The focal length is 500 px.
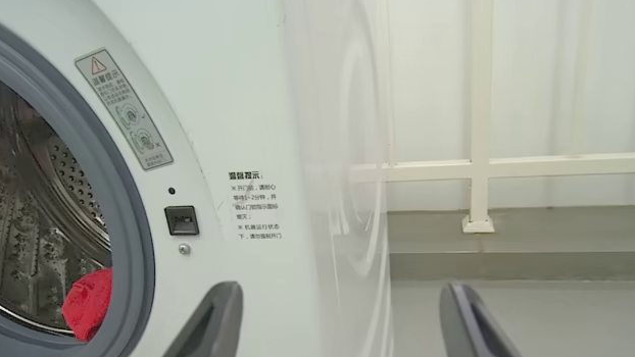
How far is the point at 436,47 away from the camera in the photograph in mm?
1093

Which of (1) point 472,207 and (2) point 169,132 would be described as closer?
(2) point 169,132

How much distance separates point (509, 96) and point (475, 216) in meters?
0.280

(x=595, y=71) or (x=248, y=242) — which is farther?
(x=595, y=71)

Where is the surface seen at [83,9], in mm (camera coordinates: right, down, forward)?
(-143, -103, 310)

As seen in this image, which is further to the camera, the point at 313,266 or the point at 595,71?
the point at 595,71

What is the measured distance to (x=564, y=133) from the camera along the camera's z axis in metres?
1.121

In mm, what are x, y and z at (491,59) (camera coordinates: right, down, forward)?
(349, -237, 1013)

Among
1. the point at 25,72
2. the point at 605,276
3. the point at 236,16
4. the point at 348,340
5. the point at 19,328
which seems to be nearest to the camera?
the point at 236,16

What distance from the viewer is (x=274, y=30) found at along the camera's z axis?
10.88 inches

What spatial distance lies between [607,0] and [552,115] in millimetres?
251

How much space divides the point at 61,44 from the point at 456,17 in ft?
2.972

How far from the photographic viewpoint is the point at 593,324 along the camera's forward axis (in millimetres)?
890

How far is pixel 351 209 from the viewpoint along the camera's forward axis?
447mm

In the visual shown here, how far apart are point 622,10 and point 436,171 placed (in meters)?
0.495

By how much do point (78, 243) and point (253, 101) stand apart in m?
0.589

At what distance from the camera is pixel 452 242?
1.121 meters

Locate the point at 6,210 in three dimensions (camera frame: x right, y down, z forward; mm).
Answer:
(-437, 46, 697)

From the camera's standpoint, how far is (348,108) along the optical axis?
1.436ft

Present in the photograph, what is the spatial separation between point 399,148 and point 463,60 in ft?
0.777

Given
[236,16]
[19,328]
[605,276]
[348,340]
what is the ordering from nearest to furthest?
[236,16], [348,340], [19,328], [605,276]

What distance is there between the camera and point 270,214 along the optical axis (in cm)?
31.4

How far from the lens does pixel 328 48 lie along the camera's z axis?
36.4 centimetres
